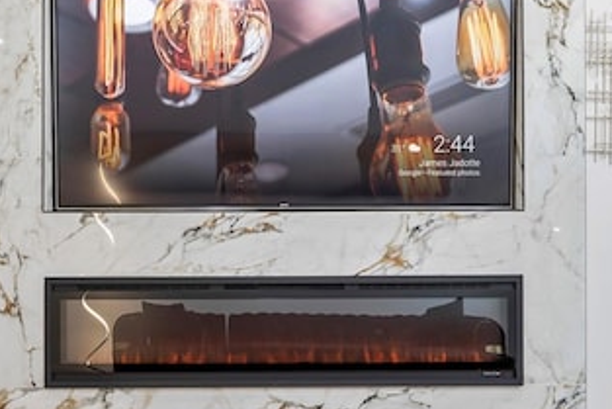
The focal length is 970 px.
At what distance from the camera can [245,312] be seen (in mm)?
3646

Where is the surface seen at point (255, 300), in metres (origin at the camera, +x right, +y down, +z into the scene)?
(-0.19, 0.36, 3.64)

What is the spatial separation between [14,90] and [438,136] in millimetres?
1591

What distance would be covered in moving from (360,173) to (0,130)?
1350 mm

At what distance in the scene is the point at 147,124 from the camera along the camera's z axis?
366 centimetres

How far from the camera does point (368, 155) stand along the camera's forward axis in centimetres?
368

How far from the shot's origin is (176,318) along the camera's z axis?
3.64 meters

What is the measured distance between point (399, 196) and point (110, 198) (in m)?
1.08

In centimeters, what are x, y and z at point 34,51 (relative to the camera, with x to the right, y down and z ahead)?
(-101, -56, 363)

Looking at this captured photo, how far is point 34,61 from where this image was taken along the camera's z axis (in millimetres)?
3630

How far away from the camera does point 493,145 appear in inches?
146

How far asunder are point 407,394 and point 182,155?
48.0 inches

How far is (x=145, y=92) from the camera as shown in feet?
12.0

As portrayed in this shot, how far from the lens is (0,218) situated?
3592 mm

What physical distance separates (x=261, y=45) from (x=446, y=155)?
0.81 m

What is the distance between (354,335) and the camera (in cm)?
365

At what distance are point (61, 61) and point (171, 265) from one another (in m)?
0.87

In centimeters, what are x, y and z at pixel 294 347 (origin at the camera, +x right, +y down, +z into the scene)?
(-4, 54, 364)
